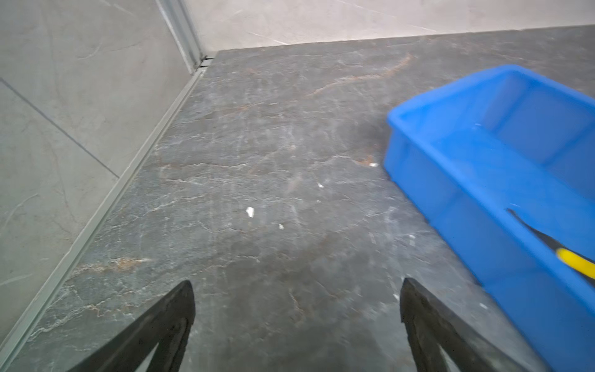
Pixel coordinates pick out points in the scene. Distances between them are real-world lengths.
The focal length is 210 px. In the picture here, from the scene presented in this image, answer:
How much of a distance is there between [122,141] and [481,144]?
45.5 centimetres

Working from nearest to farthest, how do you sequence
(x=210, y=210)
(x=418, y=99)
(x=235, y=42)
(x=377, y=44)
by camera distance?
(x=418, y=99), (x=210, y=210), (x=377, y=44), (x=235, y=42)

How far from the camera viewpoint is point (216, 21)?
410 mm

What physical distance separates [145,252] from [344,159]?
20.8cm

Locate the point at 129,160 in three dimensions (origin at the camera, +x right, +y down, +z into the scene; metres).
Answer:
(-0.255, -0.025, 0.317)

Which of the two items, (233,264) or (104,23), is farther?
(104,23)

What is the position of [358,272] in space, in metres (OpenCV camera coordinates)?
(0.046, 0.067, 0.157)

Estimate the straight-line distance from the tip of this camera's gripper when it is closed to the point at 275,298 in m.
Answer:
0.069

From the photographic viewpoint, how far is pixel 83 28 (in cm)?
26.2

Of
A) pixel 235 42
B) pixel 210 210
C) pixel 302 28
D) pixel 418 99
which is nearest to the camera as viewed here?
pixel 418 99

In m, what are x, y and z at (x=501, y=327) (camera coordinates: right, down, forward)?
(0.127, 0.087, 0.129)

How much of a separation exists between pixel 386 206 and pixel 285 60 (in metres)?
0.304

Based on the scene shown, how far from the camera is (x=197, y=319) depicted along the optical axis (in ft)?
0.499

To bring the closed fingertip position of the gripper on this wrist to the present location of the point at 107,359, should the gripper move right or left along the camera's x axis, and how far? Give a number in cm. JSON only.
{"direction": "left", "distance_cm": 5.1}

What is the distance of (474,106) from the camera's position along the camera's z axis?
204mm

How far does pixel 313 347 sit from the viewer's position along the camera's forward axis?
13.5 centimetres

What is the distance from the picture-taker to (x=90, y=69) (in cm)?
26.9

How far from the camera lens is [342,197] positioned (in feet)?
0.640

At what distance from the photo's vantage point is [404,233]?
169 millimetres

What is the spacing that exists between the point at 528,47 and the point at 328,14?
31.1 centimetres

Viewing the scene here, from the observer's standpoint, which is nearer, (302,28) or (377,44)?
(377,44)

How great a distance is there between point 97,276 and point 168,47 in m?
0.382

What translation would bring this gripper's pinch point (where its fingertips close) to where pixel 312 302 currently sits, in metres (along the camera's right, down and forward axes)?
(0.012, 0.033, 0.055)

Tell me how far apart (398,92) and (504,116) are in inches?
4.45

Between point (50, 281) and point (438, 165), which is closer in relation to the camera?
point (438, 165)

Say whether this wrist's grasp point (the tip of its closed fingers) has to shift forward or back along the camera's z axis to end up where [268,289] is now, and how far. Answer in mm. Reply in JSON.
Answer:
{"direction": "forward", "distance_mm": 64}

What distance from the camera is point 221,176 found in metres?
0.229
